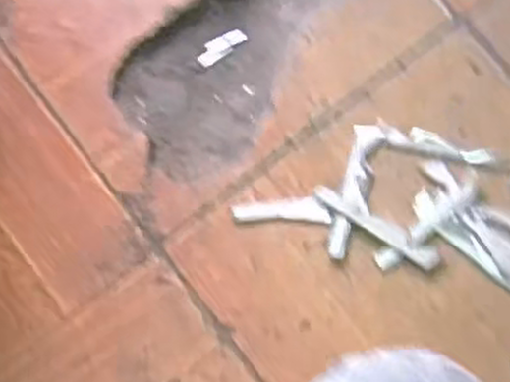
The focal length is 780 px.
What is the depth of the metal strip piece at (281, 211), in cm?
77.7
